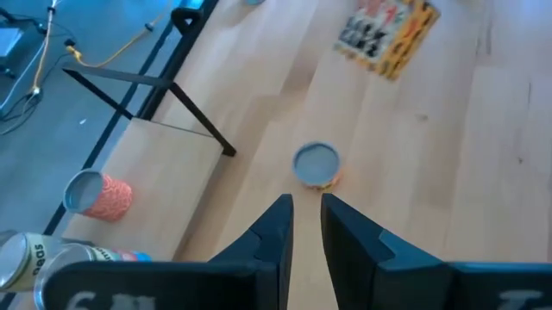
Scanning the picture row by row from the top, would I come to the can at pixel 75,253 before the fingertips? No
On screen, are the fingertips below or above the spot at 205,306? Above
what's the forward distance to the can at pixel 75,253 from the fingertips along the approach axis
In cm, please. About 14 centimetres
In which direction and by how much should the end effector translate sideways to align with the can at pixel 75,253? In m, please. 0.23 metres left
